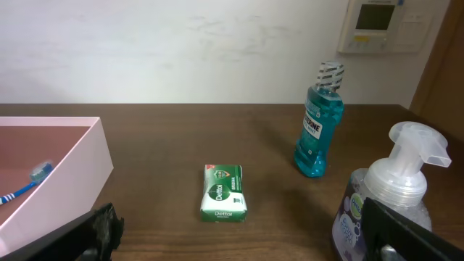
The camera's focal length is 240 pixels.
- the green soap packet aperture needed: 49mm
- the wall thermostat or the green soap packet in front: the green soap packet
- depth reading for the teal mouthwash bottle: 328mm
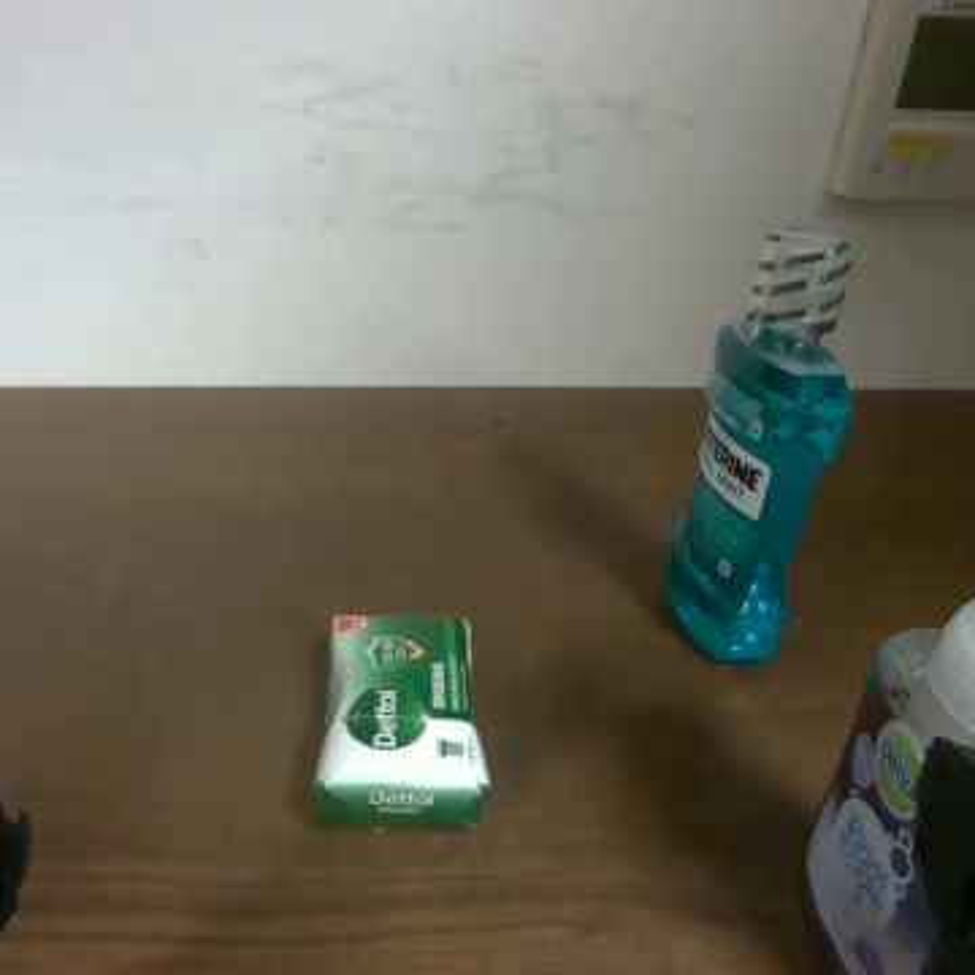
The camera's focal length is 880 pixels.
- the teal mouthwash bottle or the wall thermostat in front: the teal mouthwash bottle
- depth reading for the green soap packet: 289mm
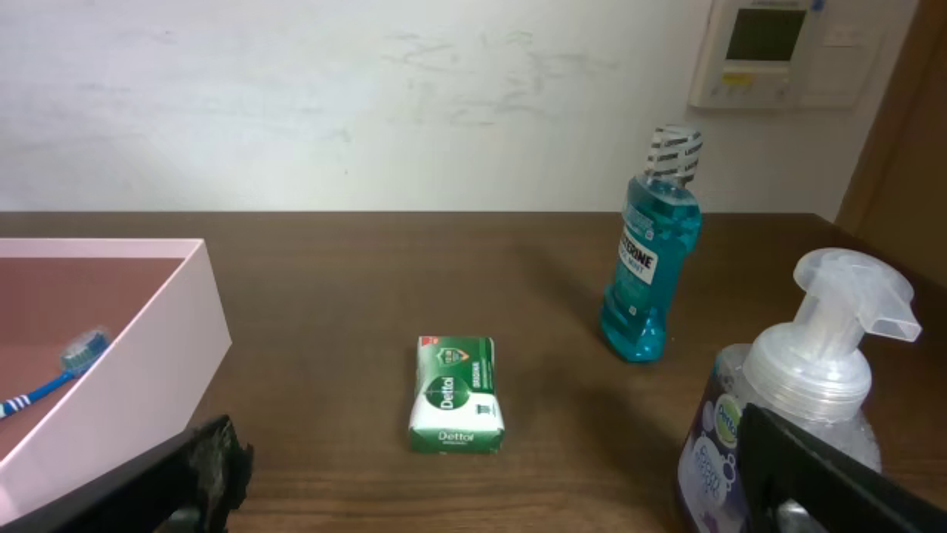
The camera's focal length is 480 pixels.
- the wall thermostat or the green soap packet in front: the green soap packet
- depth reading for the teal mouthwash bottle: 328mm
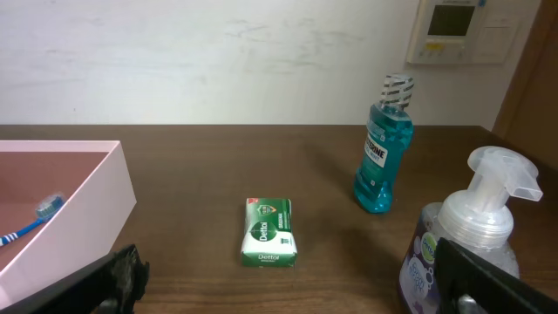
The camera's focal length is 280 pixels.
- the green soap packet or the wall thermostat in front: the green soap packet
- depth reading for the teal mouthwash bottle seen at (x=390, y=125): 328mm
